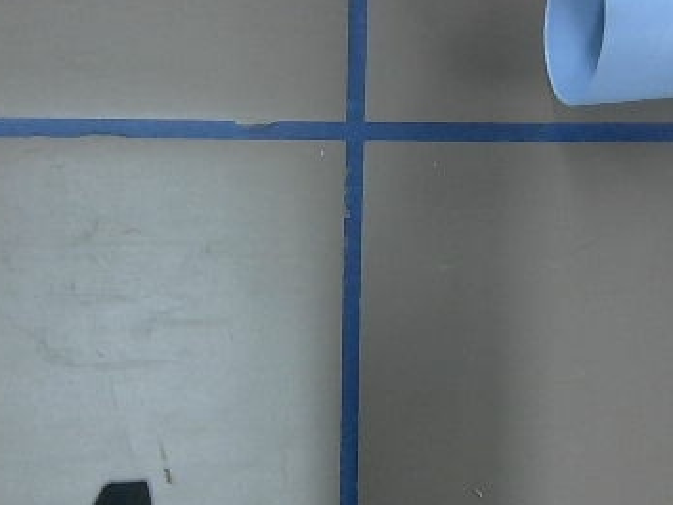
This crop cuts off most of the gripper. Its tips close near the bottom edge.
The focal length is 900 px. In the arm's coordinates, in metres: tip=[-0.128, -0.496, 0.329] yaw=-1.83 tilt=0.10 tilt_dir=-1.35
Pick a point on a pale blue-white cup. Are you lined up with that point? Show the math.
Pale blue-white cup: pixel (649, 20)
Going straight down, the gripper lands at: (339, 254)
Gap right in the image: about 0.139 m
Gap up in the image: about 0.113 m
Image right, in the arm's axes = (cos(yaw), sin(yaw)) = (cos(-1.83), sin(-1.83)) = (-0.256, -0.967)
Image up, in the arm's axes = (-sin(yaw), cos(yaw)) = (0.967, -0.256)
Move = gap right * image right + gap up * image up = 0.139 * (-0.256, -0.967) + 0.113 * (0.967, -0.256) = (0.074, -0.163) m
New position = tip + move = (-0.128, -0.496) + (0.074, -0.163) = (-0.054, -0.659) m
Length of the move = sqrt(0.074^2 + (-0.163)^2) = 0.179 m
Lined up (within 0.02 m)? 0.179 >= 0.02, so no
